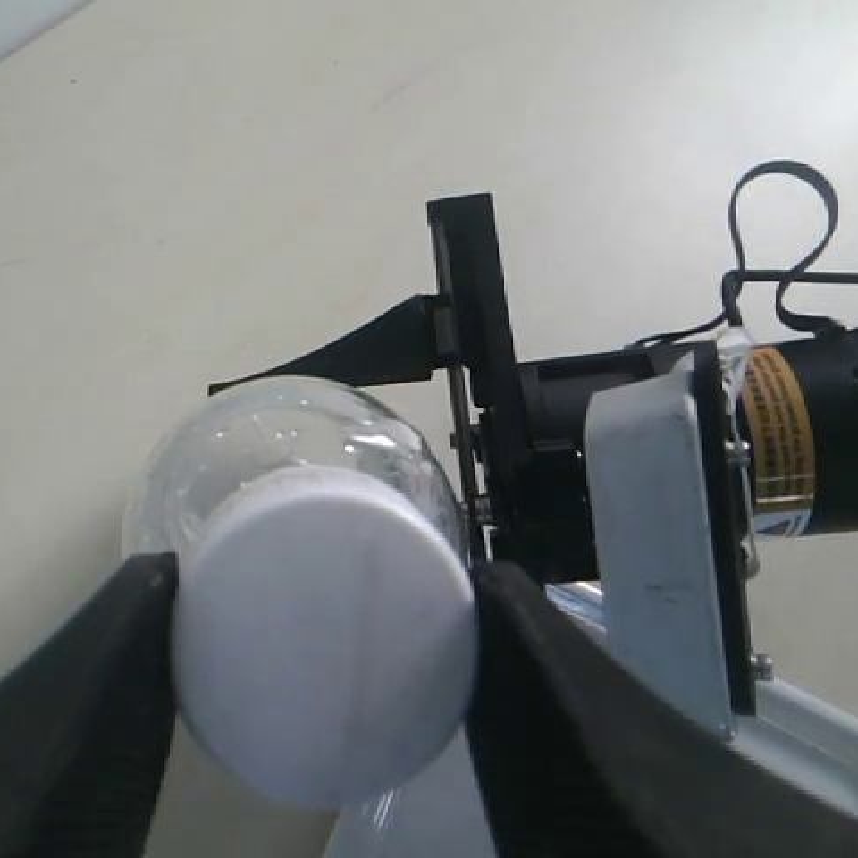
Q1. What's the grasp width for the white bottle cap (cm)?
A1. 3.5cm

Q2. Please give distance of the white bottle cap at column 328, row 612 from the label at column 776, row 412. Give it in cm.
A2. 17.8cm

Q3. the depth at the white bottle cap (cm)?
A3. 10.1cm

